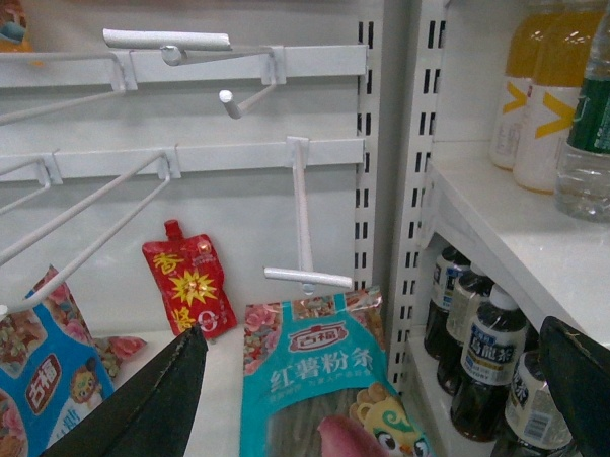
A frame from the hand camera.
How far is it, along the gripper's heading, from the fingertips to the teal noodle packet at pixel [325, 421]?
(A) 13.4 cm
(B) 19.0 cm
(B)
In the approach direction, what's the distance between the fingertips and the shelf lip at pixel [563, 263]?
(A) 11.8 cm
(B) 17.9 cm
(B)
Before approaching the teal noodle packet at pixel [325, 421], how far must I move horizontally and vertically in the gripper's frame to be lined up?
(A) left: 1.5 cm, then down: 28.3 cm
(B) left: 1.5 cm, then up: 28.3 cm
(A)
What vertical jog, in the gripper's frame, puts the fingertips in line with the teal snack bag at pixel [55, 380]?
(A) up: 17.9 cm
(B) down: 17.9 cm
(B)
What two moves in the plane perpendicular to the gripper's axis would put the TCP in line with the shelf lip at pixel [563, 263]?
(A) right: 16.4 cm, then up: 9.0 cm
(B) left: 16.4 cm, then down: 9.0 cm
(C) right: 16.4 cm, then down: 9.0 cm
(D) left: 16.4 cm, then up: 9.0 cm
(C)
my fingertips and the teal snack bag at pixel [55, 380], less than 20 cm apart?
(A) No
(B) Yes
(A)
